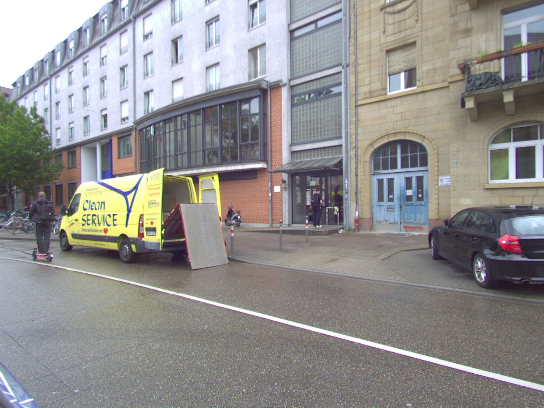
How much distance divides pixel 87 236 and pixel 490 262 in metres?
11.0

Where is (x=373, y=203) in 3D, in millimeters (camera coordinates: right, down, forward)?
(4310, -34, 14482)

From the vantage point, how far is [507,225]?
5676 mm

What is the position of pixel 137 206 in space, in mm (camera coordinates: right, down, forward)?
(-3603, 59, 9039)

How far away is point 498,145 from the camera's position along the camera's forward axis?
1132cm

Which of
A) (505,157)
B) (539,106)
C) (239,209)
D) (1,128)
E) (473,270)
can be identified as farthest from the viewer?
(1,128)

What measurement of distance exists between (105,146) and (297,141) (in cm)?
2259

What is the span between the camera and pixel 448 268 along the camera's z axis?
7.84m

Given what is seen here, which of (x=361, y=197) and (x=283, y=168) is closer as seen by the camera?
(x=361, y=197)

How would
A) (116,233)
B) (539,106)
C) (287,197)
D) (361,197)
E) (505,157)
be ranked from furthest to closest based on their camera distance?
(287,197) > (361,197) > (505,157) > (539,106) > (116,233)

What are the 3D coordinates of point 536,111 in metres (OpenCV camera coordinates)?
(8.10, -2.76, 10.48)

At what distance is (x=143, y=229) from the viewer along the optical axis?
8990 millimetres

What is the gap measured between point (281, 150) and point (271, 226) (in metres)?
3.79

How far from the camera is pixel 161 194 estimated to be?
834 cm

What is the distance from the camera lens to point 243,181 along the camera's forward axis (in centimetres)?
1886

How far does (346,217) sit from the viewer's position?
1476 centimetres

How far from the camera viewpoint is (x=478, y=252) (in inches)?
253

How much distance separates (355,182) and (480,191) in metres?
4.71

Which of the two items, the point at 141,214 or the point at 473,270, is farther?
the point at 141,214

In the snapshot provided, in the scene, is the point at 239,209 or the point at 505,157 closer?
the point at 505,157

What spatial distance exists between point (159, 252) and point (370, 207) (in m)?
8.95

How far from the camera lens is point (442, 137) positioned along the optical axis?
1251 centimetres

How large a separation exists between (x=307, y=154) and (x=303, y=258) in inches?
330
